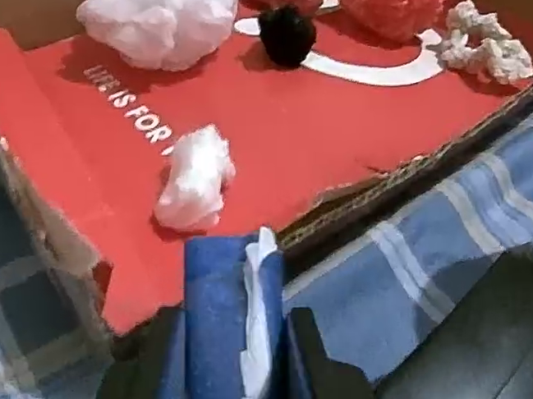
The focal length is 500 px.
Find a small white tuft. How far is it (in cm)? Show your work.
Location: (196, 176)
Opposite edges: (169, 171), (223, 187)
Apparent span = sqrt((223 - 169)^2 + (187 - 171)^2) = 56 px
True span: about 2.4 cm
Distance from the camera = focal length * true span / apparent span = 500 * 2.4 / 56 = 21.4 cm
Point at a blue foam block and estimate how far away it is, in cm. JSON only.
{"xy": [221, 365], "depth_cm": 11.1}
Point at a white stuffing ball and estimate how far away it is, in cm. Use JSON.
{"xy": [163, 4], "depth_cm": 26.7}
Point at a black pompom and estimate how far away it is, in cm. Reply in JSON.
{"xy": [287, 33], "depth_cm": 28.7}
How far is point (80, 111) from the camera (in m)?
0.28
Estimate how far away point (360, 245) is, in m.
0.20
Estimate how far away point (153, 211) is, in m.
0.22
